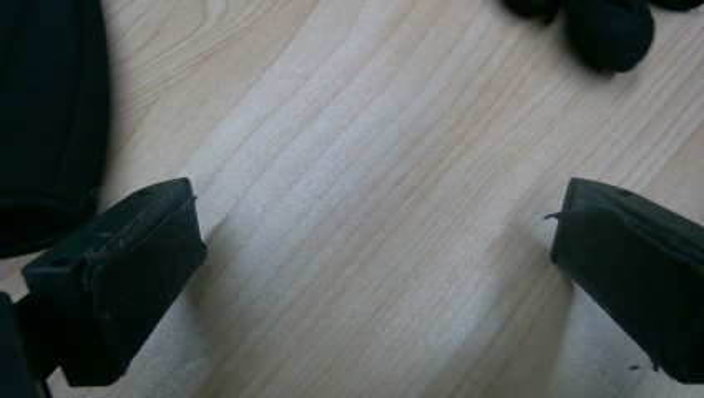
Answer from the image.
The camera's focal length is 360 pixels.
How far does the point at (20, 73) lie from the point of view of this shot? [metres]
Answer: about 0.097 m
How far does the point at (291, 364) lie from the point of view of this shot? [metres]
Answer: about 0.085 m
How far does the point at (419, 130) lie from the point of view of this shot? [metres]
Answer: about 0.110 m
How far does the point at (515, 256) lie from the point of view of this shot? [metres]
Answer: about 0.095 m
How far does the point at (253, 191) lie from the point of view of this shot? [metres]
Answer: about 0.101 m
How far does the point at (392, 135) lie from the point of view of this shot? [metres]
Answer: about 0.109 m
